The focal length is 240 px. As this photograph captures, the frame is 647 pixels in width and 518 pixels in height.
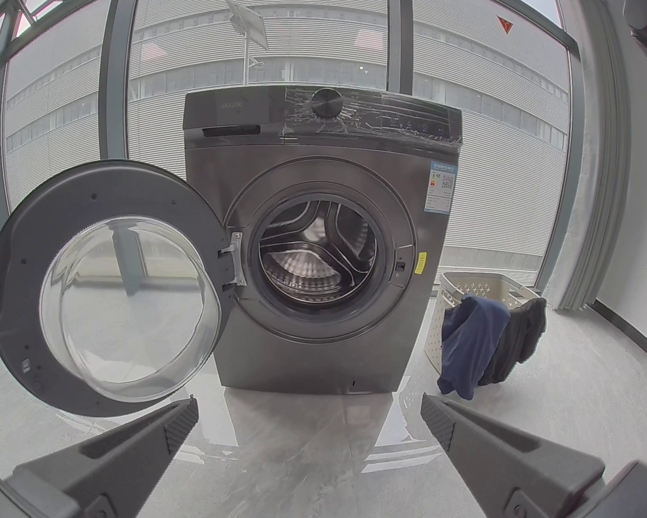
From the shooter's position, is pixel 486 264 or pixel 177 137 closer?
pixel 177 137

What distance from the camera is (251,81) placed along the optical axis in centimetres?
99.4

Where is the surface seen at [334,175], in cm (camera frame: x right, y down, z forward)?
(2.3, -16.8, 47.3)

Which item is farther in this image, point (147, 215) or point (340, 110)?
point (340, 110)

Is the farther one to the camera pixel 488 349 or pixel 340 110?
pixel 488 349

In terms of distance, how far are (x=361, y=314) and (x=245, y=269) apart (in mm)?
307

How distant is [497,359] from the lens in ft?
2.27

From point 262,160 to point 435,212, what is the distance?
38.3 cm

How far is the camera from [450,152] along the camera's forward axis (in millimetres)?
459

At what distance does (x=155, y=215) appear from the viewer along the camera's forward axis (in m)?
0.32

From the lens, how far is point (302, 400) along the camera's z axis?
2.222 ft

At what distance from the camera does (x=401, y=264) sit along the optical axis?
55.2cm

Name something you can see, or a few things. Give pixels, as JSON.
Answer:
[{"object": "machine", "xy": [322, 241]}]

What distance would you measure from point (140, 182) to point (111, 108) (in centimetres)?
120.1

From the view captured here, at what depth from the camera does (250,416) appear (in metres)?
0.60

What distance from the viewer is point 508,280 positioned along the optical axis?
880 millimetres

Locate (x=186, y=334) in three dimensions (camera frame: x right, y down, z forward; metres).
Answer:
(-0.263, 0.142, 0.399)

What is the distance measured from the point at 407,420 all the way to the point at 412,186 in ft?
2.18
